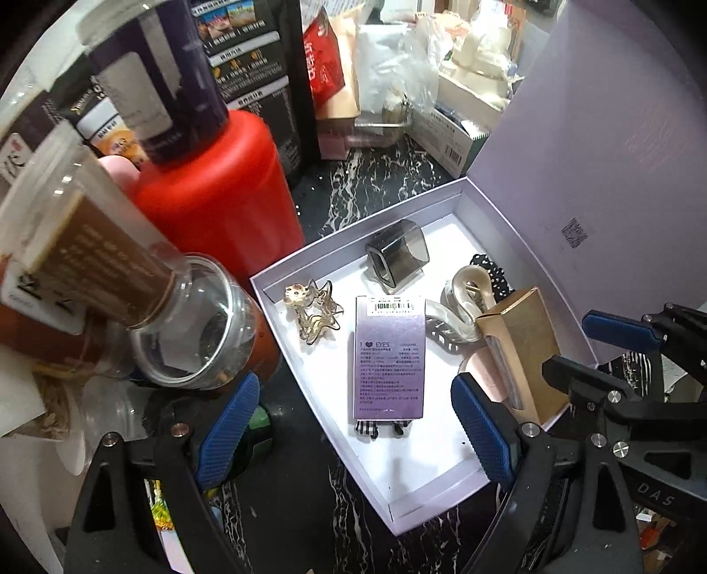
Find the distance between the spot at pixel 135,196 and the camera. Roughly is fine. -> approximately 11 cm
Find the distance between the spot at pixel 313,401 and the camera. Roughly is fine. -> approximately 17 cm
Find the distance between the spot at pixel 345,388 and the camera. Roughly is fine. -> approximately 22 cm
Find the distance between the spot at pixel 376,307 and the camera. Roughly is fine. -> approximately 19 cm
Find the distance between the spot at pixel 505,244 and the camera. Roughly is fine. -> approximately 22 cm
Find the distance between the spot at pixel 530,278 and the camera. Roughly is fine. -> approximately 21 cm
